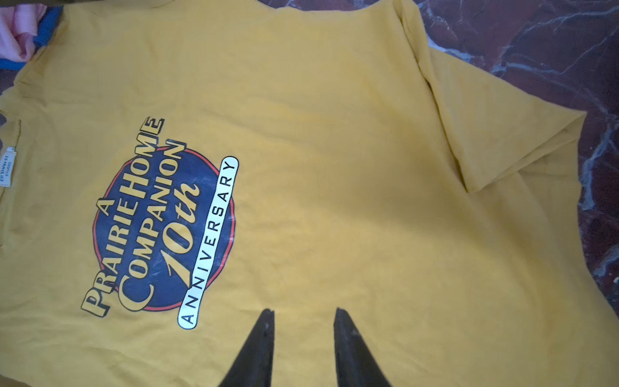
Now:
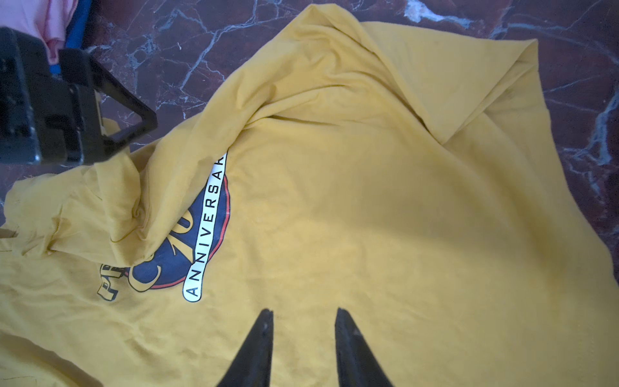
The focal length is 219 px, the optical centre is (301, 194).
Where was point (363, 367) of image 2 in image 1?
on the gripper
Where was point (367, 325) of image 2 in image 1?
hidden
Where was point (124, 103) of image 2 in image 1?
moved
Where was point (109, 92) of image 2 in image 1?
moved
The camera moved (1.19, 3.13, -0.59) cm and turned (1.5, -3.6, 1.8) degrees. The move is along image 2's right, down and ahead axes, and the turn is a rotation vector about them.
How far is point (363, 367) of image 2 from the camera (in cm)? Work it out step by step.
In image 1: it moves with the camera, so can't triangulate
Estimated depth ≈ 6.3 cm
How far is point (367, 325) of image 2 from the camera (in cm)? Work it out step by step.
In image 1: hidden, so can't triangulate
Estimated depth ≈ 19.1 cm
